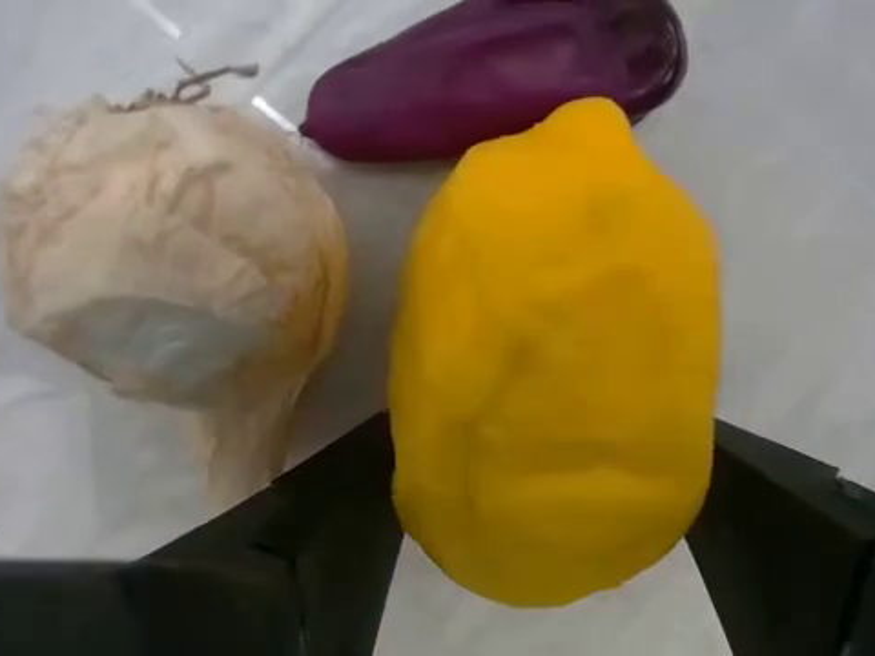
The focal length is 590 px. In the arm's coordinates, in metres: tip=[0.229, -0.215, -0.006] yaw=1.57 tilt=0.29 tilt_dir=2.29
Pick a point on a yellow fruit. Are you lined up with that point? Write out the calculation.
Yellow fruit: at (553, 345)
Where the gripper would land: (529, 436)
Gap right in the image ≈ -0.010 m, after correcting for the viewing angle (in raw pixels, the point is right of the landing spot)
Gap up in the image ≈ 0.024 m
Image right, in the arm's axes = (cos(yaw), sin(yaw)) = (cos(1.57), sin(1.57)) = (0.001, 1.000)
Image up, in the arm's axes = (-sin(yaw), cos(yaw)) = (-1.000, 0.001)
Move = gap right · image right + gap up · image up = -0.010 · (0.001, 1.000) + 0.024 · (-1.000, 0.001) = (-0.024, -0.010) m
Target = tip + move = (0.229, -0.215) + (-0.024, -0.010) = (0.205, -0.225) m
Length of the move = √((-0.024)² + (-0.010)²) = 0.026 m
Lined up (within 0.02 m)? 0.026 ≥ 0.02, so no
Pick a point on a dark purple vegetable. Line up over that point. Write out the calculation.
Dark purple vegetable: at (509, 82)
Where the gripper would land: (529, 436)
Gap right in the image ≈ -0.010 m
Gap up in the image ≈ 0.057 m
Image right, in the arm's axes = (cos(yaw), sin(yaw)) = (cos(1.57), sin(1.57)) = (0.001, 1.000)
Image up, in the arm's axes = (-sin(yaw), cos(yaw)) = (-1.000, 0.001)
Move = gap right · image right + gap up · image up = -0.010 · (0.001, 1.000) + 0.057 · (-1.000, 0.001) = (-0.057, -0.010) m
Target = tip + move = (0.229, -0.215) + (-0.057, -0.010) = (0.172, -0.225) m
Length of the move = √((-0.057)² + (-0.010)²) = 0.058 m
Lined up before the move (within 0.02 m)? 0.058 ≥ 0.02, so no
